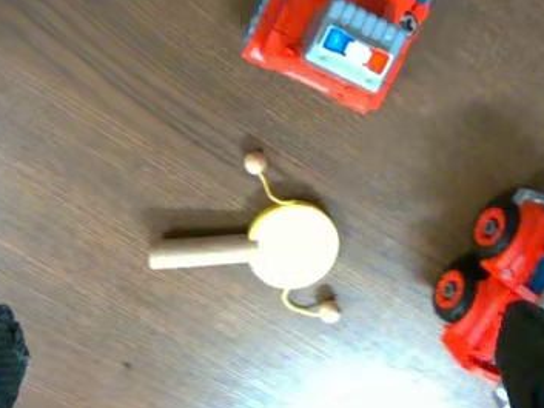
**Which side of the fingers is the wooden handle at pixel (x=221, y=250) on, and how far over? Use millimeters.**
23 millimeters to the left

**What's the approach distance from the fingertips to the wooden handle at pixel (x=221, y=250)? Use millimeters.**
approx. 147 millimeters

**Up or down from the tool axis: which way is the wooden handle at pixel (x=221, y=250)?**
down

